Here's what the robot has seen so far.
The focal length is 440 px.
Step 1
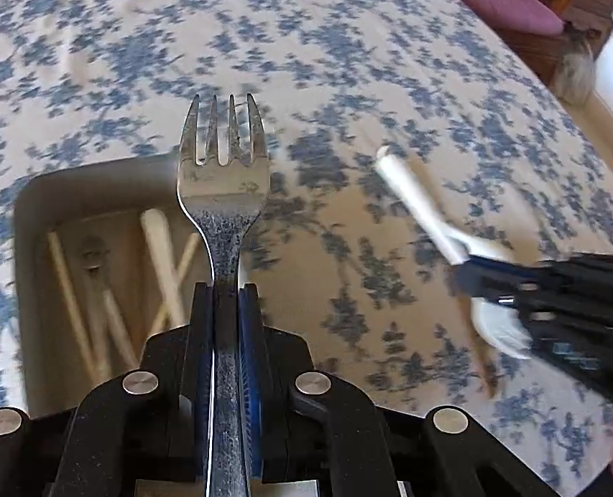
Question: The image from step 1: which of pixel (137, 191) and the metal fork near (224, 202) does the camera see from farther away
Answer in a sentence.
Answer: Comparing pixel (137, 191) with the metal fork near (224, 202), the object at greater depth is pixel (137, 191).

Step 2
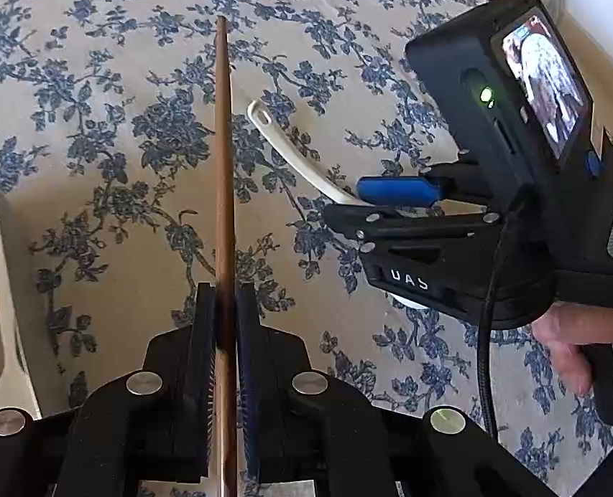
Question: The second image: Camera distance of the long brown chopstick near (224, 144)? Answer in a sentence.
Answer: Relative to the camera, the long brown chopstick near (224, 144) sits at a depth of 15.0 cm.

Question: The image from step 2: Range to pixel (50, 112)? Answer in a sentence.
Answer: The camera depth at pixel (50, 112) is 26.3 cm.

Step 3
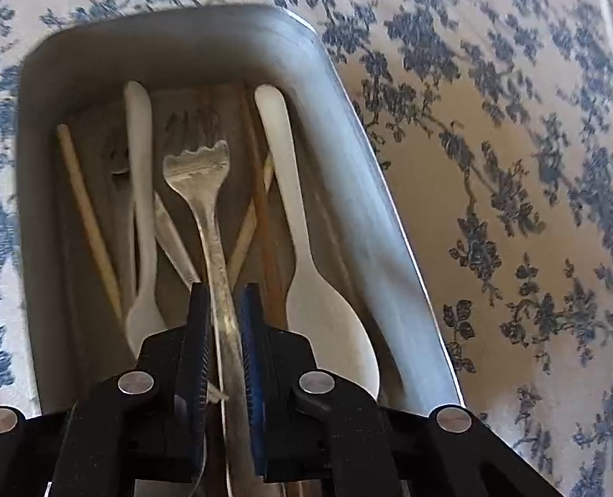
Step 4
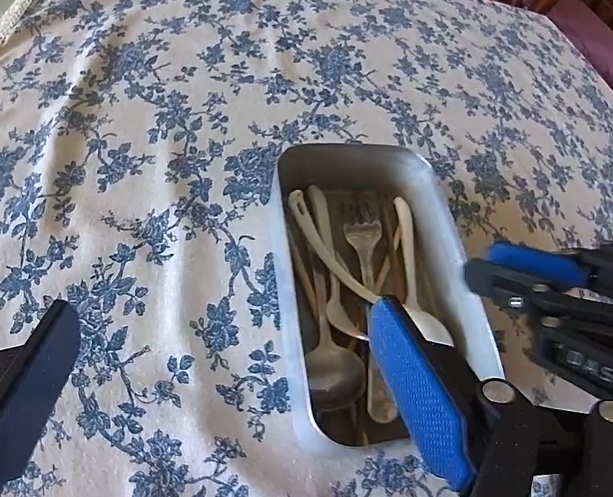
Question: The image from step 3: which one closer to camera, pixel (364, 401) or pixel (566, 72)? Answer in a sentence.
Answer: In the depth comparison of pixel (364, 401) and pixel (566, 72), the closer one is pixel (364, 401).

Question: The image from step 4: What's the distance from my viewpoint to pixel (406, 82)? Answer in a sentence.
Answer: From where the picture was taken, pixel (406, 82) is about 48.0 cm away.

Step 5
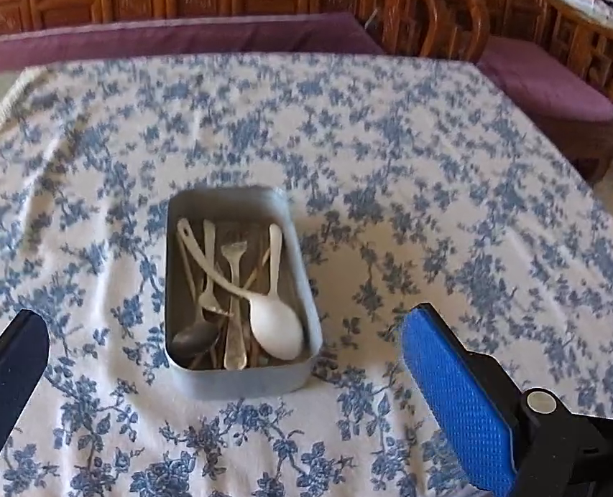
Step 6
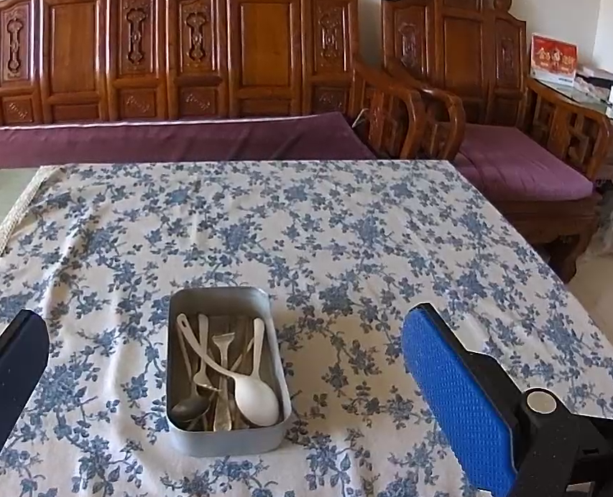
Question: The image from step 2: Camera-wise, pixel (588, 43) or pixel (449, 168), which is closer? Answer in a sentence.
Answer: Of pixel (588, 43) and pixel (449, 168), the lower depth value goes to pixel (449, 168).

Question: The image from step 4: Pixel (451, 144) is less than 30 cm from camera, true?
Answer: no

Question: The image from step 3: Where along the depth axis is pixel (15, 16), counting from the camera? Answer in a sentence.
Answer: Relative to the camera, pixel (15, 16) sits at a depth of 19.5 cm.

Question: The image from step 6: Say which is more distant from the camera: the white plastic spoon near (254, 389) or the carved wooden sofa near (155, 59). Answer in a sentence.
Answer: Checking the white plastic spoon near (254, 389) against the carved wooden sofa near (155, 59), the farther from the camera turns out to be the carved wooden sofa.

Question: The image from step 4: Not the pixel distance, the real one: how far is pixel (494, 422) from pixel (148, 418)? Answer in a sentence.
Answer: distance from pixel (494, 422) to pixel (148, 418) is roughly 21.7 cm

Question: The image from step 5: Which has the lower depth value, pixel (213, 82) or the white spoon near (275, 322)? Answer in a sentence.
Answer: From the camera's viewpoint, the closer of pixel (213, 82) and the white spoon near (275, 322) is the white spoon near (275, 322).

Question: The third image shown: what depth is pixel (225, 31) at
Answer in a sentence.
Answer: Along the camera's viewing axis, pixel (225, 31) is 17.3 cm out.

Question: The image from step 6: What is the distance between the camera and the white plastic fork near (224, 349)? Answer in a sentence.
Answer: From where the picture was taken, the white plastic fork near (224, 349) is about 51.0 cm away.

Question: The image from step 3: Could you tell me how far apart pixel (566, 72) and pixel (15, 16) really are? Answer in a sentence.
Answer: The distance from pixel (566, 72) to pixel (15, 16) is 41.0 cm.

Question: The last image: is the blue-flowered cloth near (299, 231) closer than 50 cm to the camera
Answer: no

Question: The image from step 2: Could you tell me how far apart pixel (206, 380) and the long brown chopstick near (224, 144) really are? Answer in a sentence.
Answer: distance from pixel (206, 380) to the long brown chopstick near (224, 144) is roughly 9.0 cm

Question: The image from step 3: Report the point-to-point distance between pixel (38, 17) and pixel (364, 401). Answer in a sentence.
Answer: Pixel (38, 17) and pixel (364, 401) sit about 26.2 cm from each other.

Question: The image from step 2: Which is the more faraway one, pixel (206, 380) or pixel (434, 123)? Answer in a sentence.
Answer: Comparing pixel (206, 380) with pixel (434, 123), the object at greater depth is pixel (434, 123).

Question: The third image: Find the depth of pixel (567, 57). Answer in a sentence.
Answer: The camera sees pixel (567, 57) at a depth of 31.3 cm.

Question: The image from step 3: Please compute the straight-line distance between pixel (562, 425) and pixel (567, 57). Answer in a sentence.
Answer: A string stretched from pixel (562, 425) to pixel (567, 57) would measure 29.4 cm.

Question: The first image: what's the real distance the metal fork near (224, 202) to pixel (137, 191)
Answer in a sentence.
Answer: Taking depth into account, the metal fork near (224, 202) and pixel (137, 191) are 16.3 cm apart.

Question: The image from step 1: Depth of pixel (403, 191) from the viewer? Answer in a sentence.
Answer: The distance between the lens and pixel (403, 191) is 36.4 cm.

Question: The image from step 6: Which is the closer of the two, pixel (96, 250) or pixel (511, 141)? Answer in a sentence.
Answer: Of pixel (96, 250) and pixel (511, 141), the camera is closer to pixel (96, 250).

